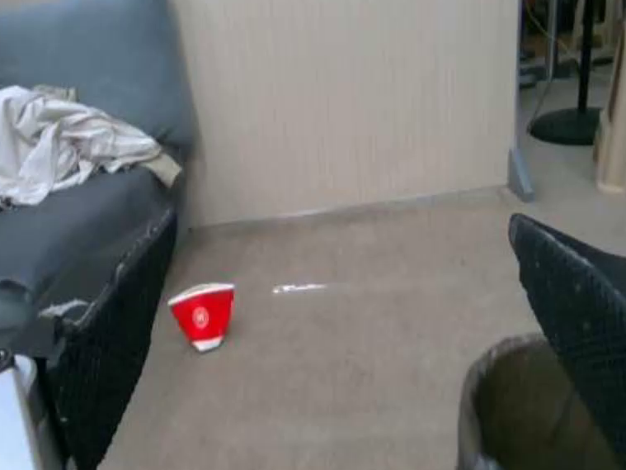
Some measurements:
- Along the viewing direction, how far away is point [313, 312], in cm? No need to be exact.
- The depth is 102 centimetres.
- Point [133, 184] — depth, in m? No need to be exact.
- Roughly 1.06 metres from the viewpoint.
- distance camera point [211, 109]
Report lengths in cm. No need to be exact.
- I'd say 139 centimetres.
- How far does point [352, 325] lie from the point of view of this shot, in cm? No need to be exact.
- Around 96 centimetres.
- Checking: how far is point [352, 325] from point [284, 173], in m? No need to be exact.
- That's roughly 0.63 metres.
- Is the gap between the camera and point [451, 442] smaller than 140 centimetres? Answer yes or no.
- yes
